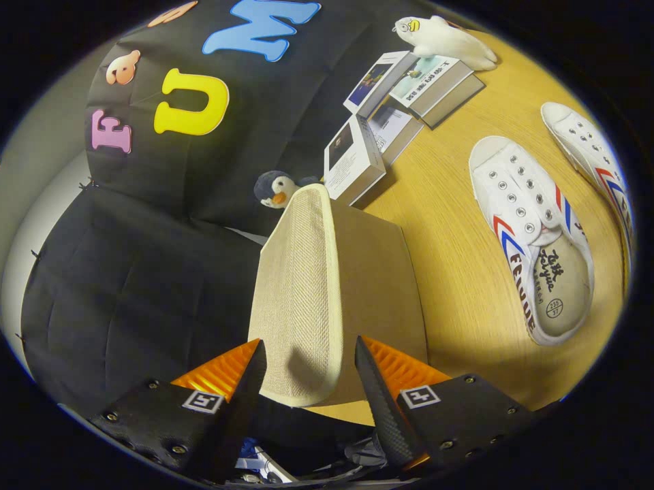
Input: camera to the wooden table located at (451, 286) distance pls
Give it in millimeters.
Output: 240mm.
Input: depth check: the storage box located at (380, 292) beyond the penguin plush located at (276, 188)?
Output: No.
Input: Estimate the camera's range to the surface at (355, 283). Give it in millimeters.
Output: 208mm.
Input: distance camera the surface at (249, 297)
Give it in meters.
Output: 0.957m.
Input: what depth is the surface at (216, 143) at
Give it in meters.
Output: 0.717m.
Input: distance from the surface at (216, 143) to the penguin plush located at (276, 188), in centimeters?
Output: 48.2cm.
